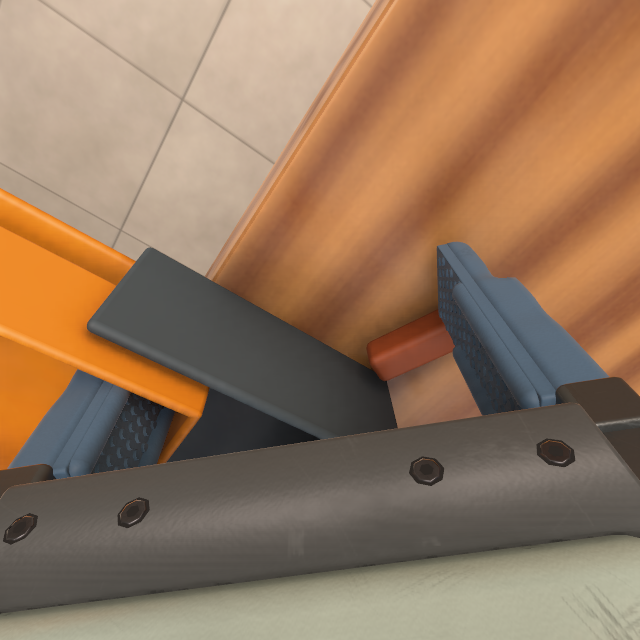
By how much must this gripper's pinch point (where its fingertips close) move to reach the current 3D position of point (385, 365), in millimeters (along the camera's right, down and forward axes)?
(31, 24, 10)

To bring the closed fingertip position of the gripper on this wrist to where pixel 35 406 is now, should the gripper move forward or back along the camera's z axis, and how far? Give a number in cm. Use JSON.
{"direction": "forward", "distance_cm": 2.4}

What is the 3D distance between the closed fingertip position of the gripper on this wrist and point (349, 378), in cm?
3.5

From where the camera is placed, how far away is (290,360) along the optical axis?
149mm

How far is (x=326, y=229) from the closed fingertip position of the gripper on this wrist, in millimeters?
27

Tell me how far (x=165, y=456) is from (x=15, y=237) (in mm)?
75

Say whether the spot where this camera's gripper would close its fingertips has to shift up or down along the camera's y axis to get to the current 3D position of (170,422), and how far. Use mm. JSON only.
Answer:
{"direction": "down", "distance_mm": 38}

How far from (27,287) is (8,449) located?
12.4 cm

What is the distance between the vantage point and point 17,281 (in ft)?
0.357

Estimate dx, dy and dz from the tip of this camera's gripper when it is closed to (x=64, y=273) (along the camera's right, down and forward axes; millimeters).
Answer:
(-68, -7, -33)

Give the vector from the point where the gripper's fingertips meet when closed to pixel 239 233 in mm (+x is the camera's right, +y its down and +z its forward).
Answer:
(-25, -26, 4)

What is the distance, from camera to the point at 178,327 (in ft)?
0.412

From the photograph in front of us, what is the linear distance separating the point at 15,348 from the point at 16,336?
77 mm

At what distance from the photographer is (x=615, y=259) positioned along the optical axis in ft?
0.513

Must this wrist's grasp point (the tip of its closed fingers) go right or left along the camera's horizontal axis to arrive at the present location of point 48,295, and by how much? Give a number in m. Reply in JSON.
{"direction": "left", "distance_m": 0.067}

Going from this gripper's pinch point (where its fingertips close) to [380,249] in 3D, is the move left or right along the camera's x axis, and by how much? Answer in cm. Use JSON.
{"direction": "right", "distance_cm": 2.7}

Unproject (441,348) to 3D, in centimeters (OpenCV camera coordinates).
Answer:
(4.6, 1.1, 15.9)

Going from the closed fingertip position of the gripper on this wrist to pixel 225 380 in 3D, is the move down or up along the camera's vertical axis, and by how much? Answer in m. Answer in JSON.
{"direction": "down", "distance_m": 0.023}

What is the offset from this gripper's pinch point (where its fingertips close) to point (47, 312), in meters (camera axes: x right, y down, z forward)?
(-0.064, 0.004, -0.046)

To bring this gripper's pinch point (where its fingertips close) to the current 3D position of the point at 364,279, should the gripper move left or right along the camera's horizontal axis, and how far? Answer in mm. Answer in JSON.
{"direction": "right", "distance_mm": 22}
